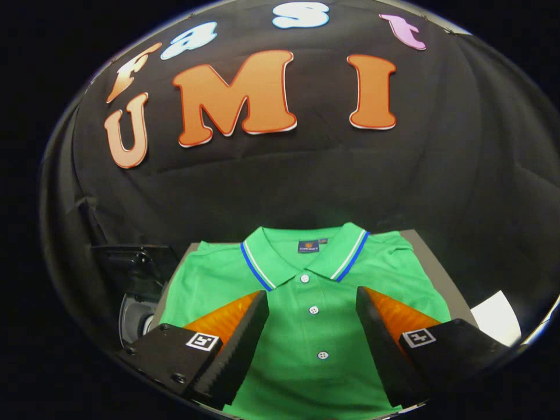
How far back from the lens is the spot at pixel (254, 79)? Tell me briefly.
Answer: Roughly 40.8 centimetres.
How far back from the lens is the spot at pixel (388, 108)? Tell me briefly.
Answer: Roughly 42.9 centimetres.
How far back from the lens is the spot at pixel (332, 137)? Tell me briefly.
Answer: Roughly 50.8 centimetres.
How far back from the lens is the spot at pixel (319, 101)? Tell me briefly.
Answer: Roughly 44.7 centimetres.
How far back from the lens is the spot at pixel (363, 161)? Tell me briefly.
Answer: Roughly 54.2 centimetres.
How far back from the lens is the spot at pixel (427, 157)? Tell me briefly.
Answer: Roughly 49.9 centimetres.
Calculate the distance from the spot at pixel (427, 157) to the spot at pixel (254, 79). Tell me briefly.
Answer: Estimated: 65.8 centimetres.
